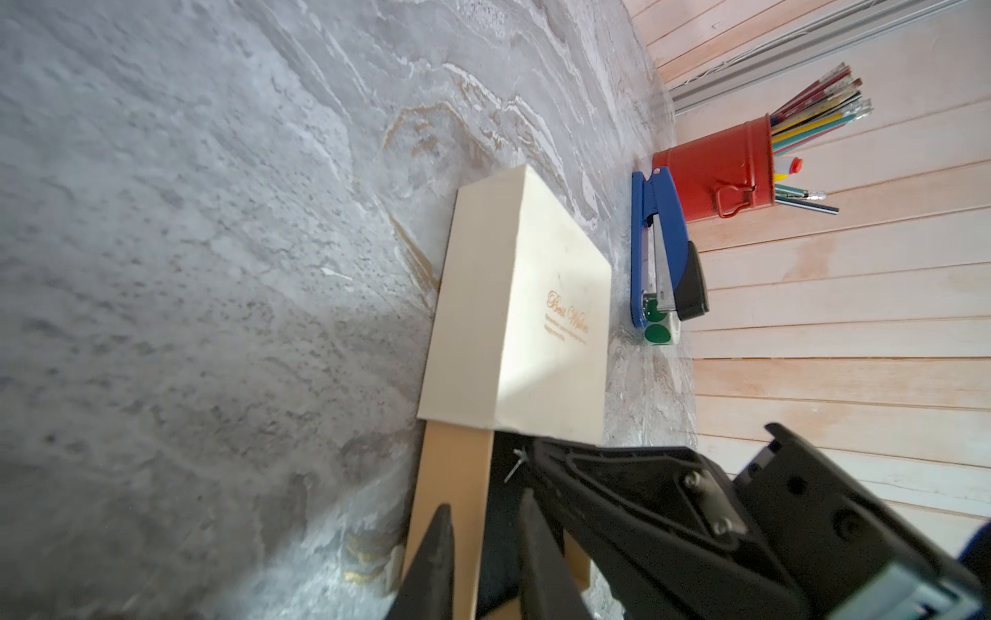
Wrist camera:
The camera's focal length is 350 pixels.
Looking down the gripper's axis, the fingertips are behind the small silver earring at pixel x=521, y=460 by 37 mm.
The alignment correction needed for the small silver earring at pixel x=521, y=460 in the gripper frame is 14 mm right and 21 mm down.
